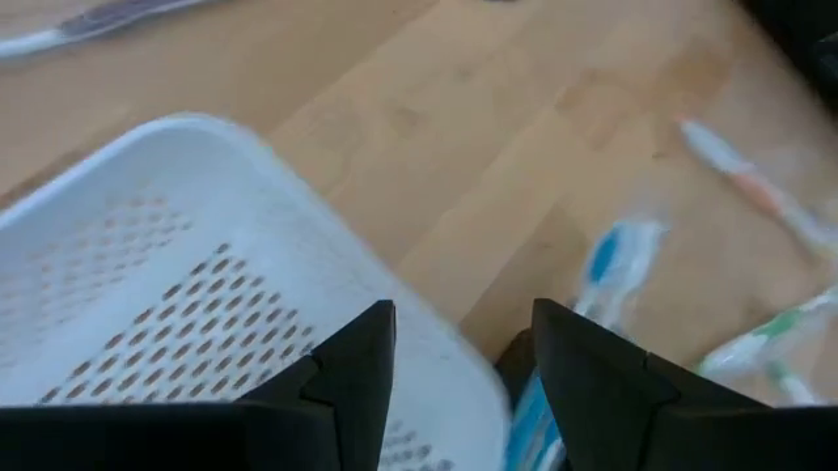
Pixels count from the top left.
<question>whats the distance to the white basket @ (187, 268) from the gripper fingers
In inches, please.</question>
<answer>5.4</answer>
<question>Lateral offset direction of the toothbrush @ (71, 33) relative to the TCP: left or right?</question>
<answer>left</answer>
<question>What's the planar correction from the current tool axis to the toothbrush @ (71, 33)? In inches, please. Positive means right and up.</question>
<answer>-6.6, 3.1</answer>
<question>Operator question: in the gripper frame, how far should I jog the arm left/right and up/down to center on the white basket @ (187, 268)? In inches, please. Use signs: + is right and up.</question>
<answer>-4.5, -0.8</answer>
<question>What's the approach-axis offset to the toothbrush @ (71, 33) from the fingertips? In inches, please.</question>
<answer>4.4</answer>
